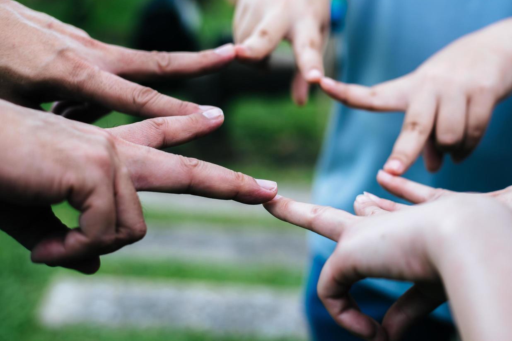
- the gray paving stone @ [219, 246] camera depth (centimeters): 175
